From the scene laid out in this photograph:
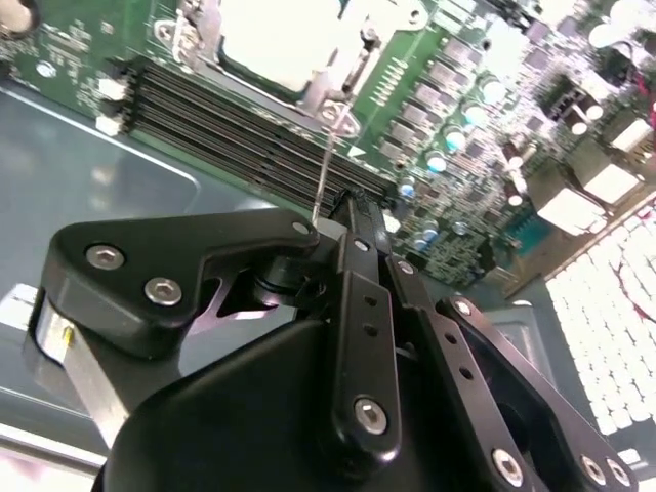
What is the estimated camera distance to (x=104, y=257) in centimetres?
7.4

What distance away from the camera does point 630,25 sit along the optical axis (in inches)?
6.19

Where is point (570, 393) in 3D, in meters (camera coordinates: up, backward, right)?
(-0.060, -0.161, 0.098)

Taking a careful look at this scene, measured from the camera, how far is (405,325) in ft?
0.345

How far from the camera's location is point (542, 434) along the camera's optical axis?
9.0 cm

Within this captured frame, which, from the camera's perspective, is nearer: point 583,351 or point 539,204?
point 583,351

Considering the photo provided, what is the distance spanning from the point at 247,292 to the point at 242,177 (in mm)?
129

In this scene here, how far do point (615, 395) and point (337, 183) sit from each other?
15.1cm

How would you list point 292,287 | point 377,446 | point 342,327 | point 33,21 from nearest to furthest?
point 377,446 < point 342,327 < point 292,287 < point 33,21

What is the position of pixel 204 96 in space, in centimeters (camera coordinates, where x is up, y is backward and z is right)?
(7.2, -19.9, -6.0)

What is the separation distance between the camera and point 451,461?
0.071 metres

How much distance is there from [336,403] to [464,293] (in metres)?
0.212

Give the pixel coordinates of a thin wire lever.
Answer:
[325,164]

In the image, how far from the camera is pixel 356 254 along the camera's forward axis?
0.381 ft

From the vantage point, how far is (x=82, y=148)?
8.14 inches

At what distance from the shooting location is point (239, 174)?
22.7 cm

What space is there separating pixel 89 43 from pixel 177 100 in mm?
47

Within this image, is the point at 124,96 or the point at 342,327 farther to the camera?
the point at 124,96
